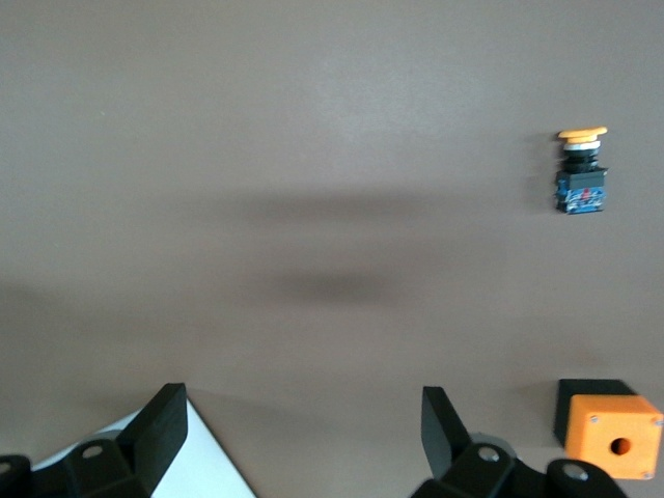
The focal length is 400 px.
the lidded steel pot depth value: Not in the image.
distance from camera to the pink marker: Pink marker not visible.
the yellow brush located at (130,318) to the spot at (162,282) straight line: Not in view.
distance camera to the spot at (564,113): 39.2 centimeters.
orange box (x, y): (613,441)
